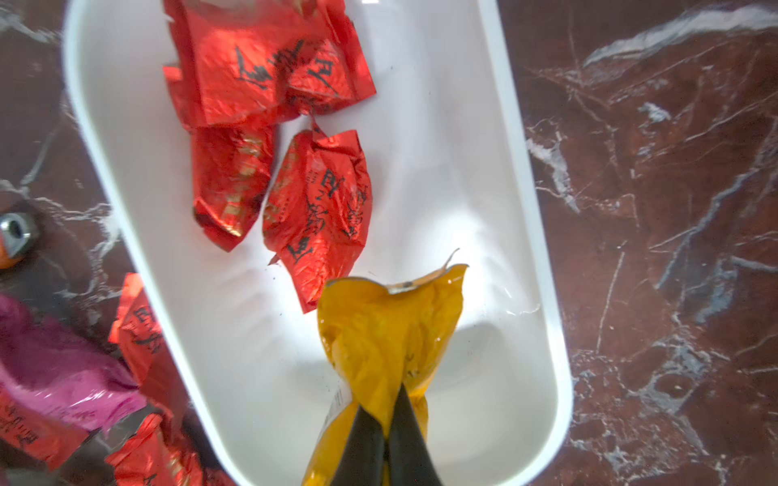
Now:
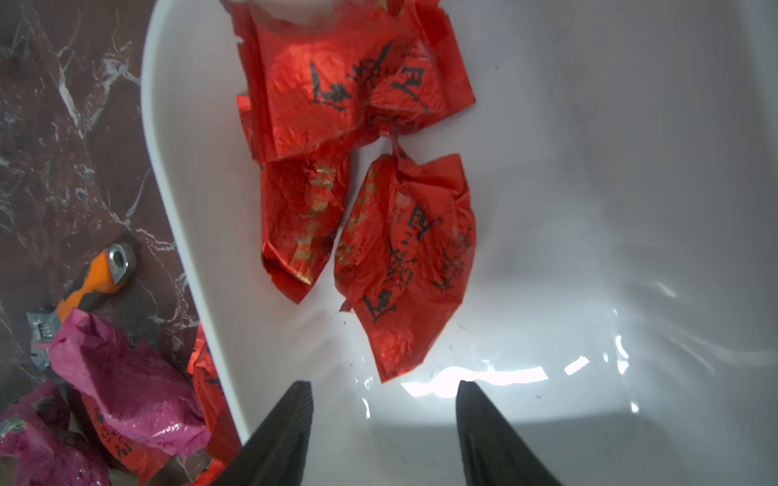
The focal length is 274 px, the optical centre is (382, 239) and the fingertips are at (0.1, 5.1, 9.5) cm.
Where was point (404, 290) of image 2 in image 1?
[319, 236]
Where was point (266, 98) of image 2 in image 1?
[195, 71]
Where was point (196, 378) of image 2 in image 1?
[121, 341]
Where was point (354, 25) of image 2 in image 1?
[273, 20]
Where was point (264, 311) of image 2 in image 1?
[196, 264]
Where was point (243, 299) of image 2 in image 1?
[177, 250]
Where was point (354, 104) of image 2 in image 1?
[275, 84]
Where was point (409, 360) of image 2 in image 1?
[324, 291]
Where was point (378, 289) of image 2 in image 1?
[299, 237]
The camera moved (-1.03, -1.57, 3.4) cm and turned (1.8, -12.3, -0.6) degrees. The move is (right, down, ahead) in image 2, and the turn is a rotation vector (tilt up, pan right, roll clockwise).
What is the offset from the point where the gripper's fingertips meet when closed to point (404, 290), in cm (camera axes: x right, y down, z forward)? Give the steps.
In image 1: (319, 236)
Lens distortion: small, but non-square pixels can throw off triangulation
Depth by eye ≈ 10.6 cm
Right of the camera ≈ 0.9 cm
Down from the camera ≈ 1.8 cm
Offset = (right, down, depth) - fingertips = (0.9, 1.8, 10.6) - (0.1, 5.1, 9.5) = (0.8, -3.3, 1.1) cm
Is that point where the fingertips would close? no
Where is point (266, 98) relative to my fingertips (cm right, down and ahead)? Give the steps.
In image 1: (195, 71)
Lens distortion: small
Corrected for the turn = (195, 71) rotated by (-1.8, 12.3, 0.6) degrees = (275, 98)
Disparity in x = 275 - 266 = 9 px, too small to triangulate
Depth by eye ≈ 9.7 cm
Right of the camera ≈ -4.1 cm
Down from the camera ≈ -4.7 cm
Offset = (right, down, depth) - fingertips = (-4.1, -4.7, 9.7) - (0.1, 5.1, 9.5) = (-4.2, -9.8, 0.2) cm
Is that point where the fingertips would close? no
